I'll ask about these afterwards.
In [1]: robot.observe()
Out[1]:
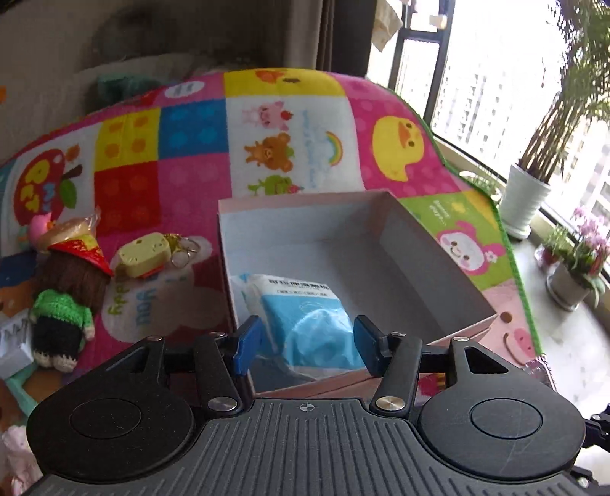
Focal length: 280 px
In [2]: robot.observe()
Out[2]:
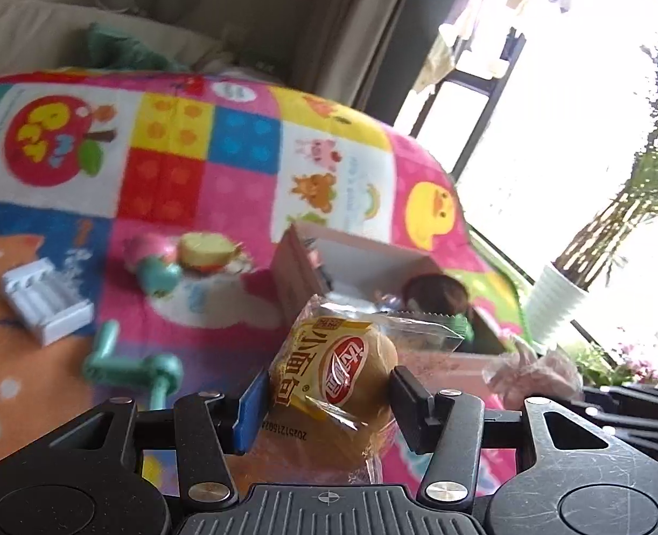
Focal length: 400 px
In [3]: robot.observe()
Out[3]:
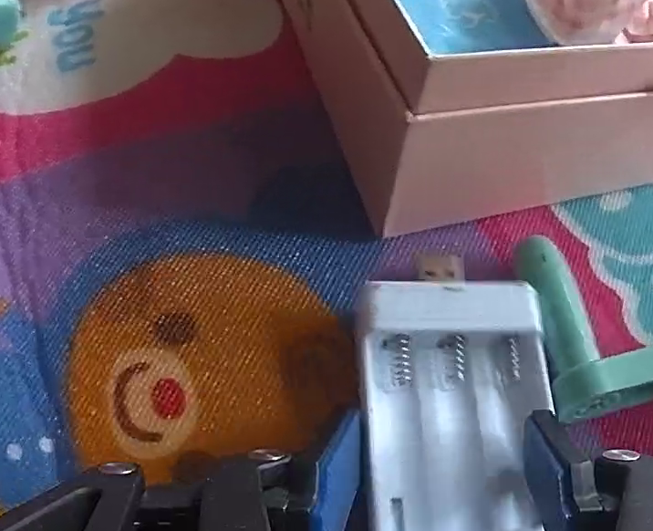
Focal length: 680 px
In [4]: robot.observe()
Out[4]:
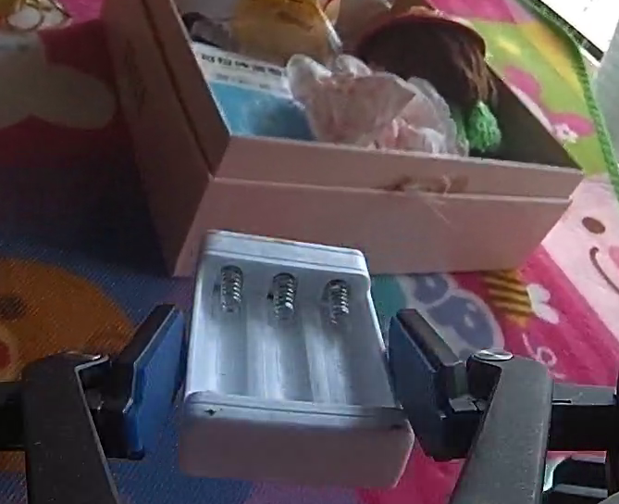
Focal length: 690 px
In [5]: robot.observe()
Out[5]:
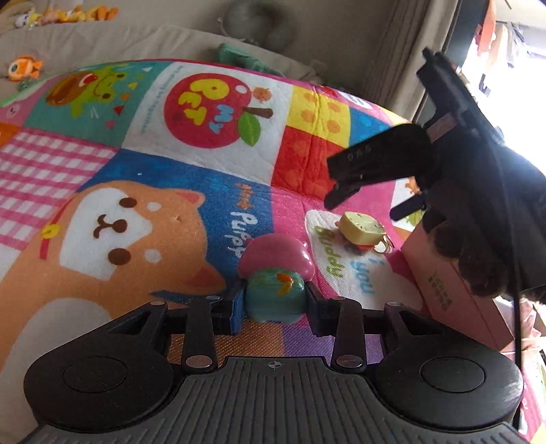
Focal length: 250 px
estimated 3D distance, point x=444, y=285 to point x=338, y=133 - 254 mm
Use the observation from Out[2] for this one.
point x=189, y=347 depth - 306 mm
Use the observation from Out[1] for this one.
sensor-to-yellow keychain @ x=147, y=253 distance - 259 mm
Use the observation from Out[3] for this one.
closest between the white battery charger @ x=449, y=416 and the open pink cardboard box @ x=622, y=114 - the white battery charger
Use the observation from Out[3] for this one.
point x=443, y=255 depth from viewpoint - 203 mm
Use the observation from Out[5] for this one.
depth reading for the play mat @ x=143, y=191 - 217 mm
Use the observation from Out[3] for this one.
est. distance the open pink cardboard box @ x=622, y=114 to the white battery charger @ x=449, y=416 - 101 mm
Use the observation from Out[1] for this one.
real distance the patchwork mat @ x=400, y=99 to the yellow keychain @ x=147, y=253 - 501 mm
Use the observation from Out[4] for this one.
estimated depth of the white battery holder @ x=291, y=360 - 146 mm
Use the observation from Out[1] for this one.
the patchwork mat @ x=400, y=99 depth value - 474 mm
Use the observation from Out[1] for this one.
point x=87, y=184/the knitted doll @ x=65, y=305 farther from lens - point x=87, y=184
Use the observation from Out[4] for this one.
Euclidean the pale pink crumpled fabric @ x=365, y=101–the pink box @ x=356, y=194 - 43 mm
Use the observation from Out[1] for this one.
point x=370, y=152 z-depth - 442 mm
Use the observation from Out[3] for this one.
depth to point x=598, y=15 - 181 mm
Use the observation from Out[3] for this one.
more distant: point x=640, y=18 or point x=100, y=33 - point x=100, y=33
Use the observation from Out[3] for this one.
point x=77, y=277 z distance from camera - 189 mm
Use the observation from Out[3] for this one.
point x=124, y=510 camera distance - 83 mm
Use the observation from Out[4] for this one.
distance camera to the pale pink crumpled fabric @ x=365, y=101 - 281 mm
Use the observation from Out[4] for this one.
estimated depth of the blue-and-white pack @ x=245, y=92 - 292 mm
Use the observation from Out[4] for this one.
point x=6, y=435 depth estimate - 90 mm
